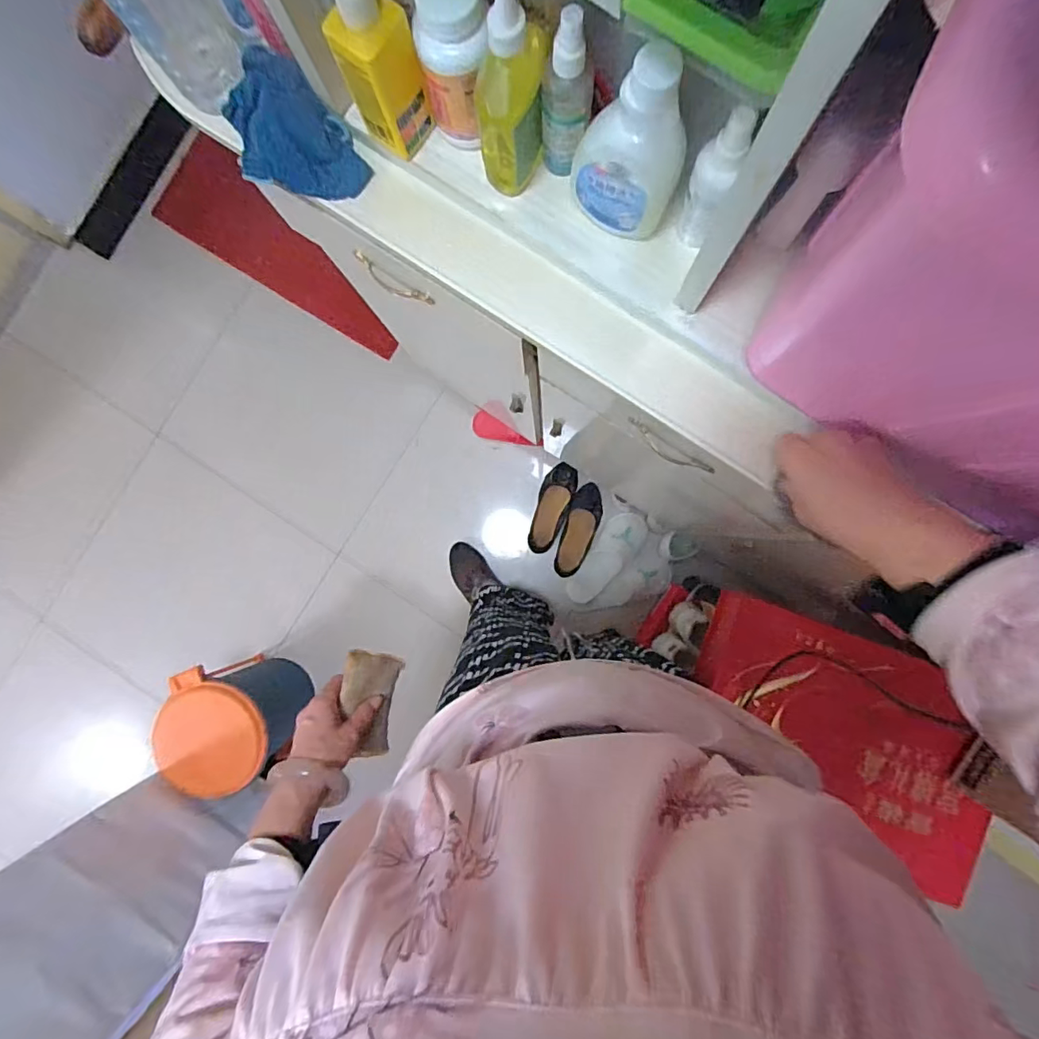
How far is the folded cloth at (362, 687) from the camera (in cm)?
60.4
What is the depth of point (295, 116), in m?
0.460
